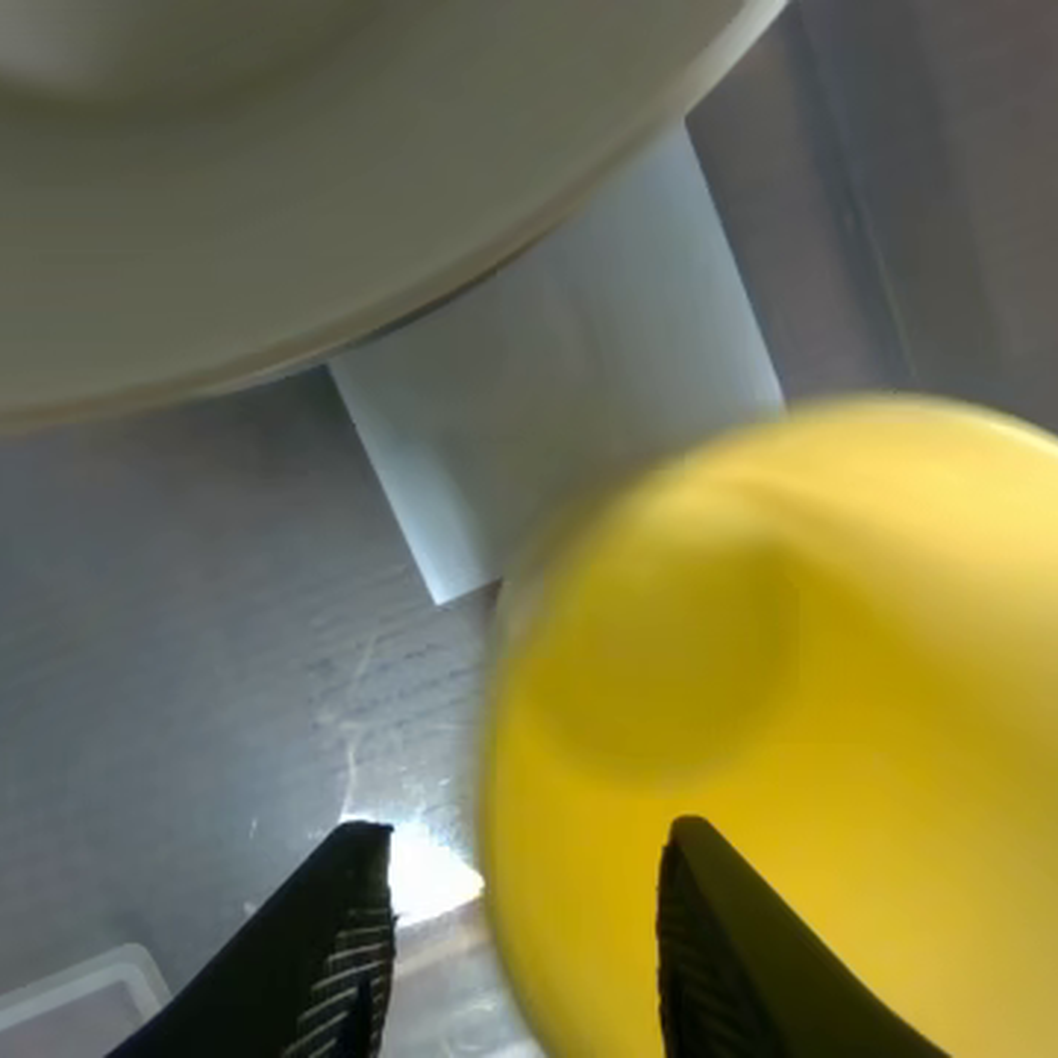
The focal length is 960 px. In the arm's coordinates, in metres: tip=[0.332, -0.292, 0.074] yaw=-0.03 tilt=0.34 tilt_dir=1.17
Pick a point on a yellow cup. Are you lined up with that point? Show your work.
Yellow cup: pixel (871, 650)
Going straight down, the gripper lands at: (443, 655)
Offset right in the image ≈ 0.063 m
Offset up in the image ≈ 0.008 m
Image right, in the arm's axes = (cos(yaw), sin(yaw)) = (cos(-0.03), sin(-0.03)) = (1.000, -0.030)
Image up, in the arm's axes = (-sin(yaw), cos(yaw)) = (0.030, 1.000)
Move = offset right * image right + offset up * image up = 0.063 * (1.000, -0.030) + 0.008 * (0.030, 1.000) = (0.063, 0.006) m
Goal = tip + move = (0.332, -0.292) + (0.063, 0.006) = (0.395, -0.286) m
Length of the move = sqrt(0.063^2 + 0.006^2) = 0.063 m
Lined up (within 0.02 m)? 0.063 >= 0.02, so no
